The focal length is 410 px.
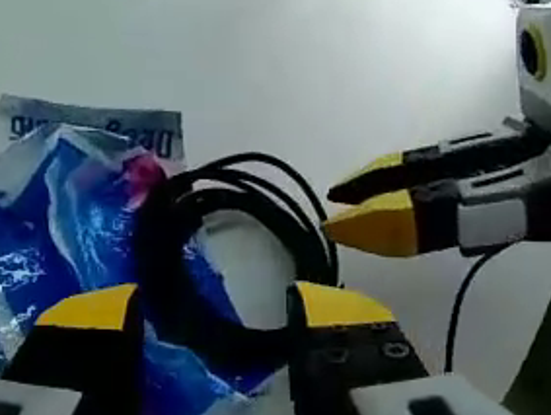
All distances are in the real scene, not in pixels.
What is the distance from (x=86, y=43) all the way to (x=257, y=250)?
179 mm

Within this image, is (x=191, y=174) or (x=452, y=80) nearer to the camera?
(x=191, y=174)

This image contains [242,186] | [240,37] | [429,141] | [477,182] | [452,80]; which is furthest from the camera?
[452,80]

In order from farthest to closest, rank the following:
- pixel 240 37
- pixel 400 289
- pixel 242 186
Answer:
1. pixel 240 37
2. pixel 400 289
3. pixel 242 186

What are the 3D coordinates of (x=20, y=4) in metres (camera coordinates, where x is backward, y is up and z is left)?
(-0.231, 0.141, 0.187)

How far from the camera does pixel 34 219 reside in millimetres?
143

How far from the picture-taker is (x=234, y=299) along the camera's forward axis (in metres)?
0.205

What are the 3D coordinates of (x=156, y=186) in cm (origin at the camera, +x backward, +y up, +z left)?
(-19.3, 0.9, 5.7)

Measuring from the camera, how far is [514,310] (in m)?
0.296

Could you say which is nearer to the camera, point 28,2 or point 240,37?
point 28,2

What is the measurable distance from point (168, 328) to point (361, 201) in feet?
0.419

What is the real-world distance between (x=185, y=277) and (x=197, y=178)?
5.4 cm

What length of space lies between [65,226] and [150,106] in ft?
0.395

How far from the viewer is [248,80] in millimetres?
292

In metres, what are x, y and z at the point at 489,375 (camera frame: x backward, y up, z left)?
(-0.252, -0.129, -0.155)

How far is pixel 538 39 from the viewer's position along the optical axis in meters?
0.151

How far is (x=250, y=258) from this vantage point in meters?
0.220

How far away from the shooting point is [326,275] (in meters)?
0.220

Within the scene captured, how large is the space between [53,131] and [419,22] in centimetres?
51.9

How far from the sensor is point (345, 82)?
34.6 cm

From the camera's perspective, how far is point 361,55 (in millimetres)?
383

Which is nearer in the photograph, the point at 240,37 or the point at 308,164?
the point at 308,164

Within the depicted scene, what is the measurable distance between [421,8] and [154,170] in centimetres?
53.0
